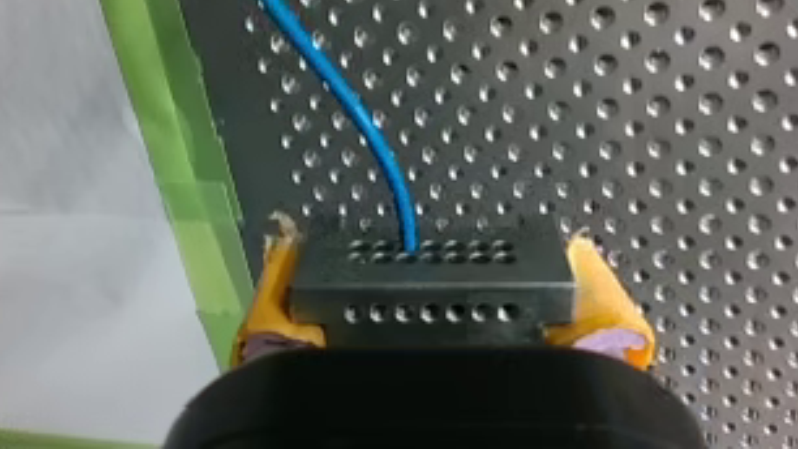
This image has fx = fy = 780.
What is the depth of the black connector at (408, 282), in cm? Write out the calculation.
Real span: about 4.0 cm
Edge pixels: (293, 284), (572, 280)
Apparent span = sqrt((572 - 293)^2 + (284 - 280)^2) = 279 px
Distance = focal length * real span / apparent span = 780 * 4.0 / 279 = 11.2 cm
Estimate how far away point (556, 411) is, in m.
0.077
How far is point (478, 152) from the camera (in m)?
0.359
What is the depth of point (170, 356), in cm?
49.2
